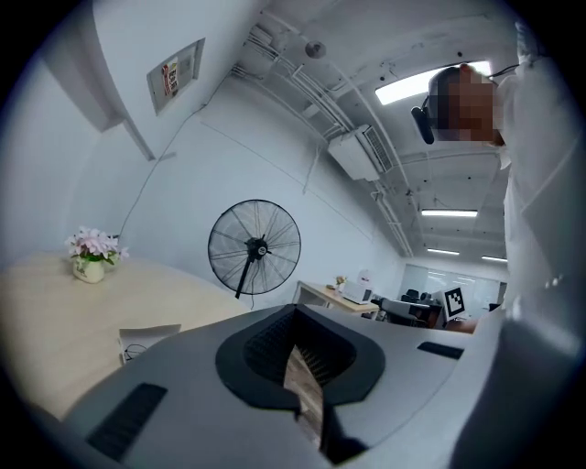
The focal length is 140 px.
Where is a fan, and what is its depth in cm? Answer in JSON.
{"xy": [255, 234], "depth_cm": 110.5}
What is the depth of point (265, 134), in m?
1.630
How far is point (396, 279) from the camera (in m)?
5.330
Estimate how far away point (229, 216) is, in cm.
95.8
